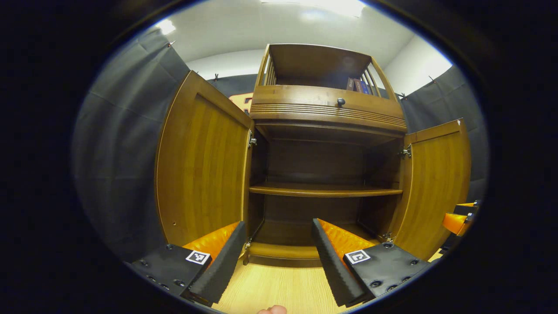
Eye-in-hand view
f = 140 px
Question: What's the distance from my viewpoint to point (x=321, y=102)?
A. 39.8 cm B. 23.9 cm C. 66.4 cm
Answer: A.

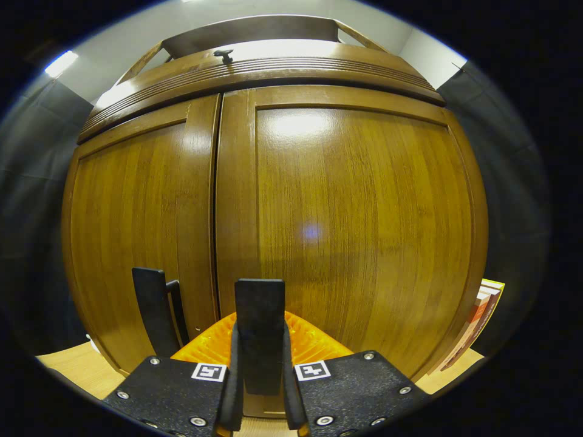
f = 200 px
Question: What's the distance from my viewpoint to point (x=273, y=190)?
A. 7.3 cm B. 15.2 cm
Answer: B.

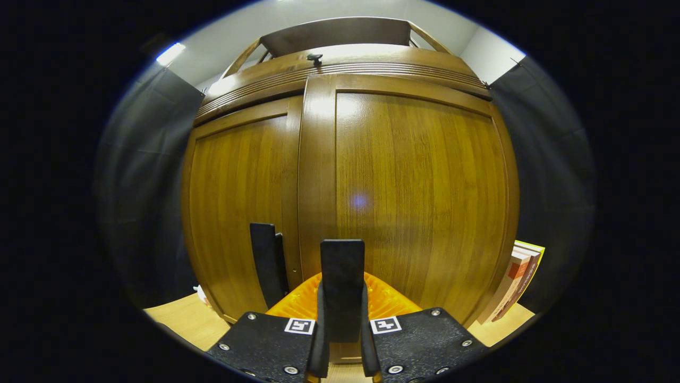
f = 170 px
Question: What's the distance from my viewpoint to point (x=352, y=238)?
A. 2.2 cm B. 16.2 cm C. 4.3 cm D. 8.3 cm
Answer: B.

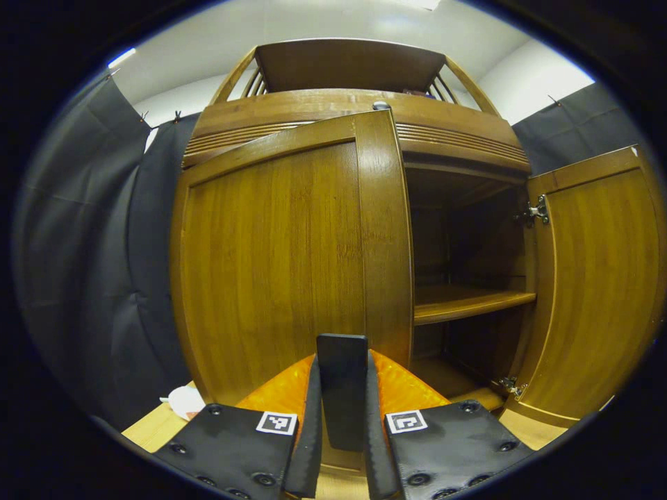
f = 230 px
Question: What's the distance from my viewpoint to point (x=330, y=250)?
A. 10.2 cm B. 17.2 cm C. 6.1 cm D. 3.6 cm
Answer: B.

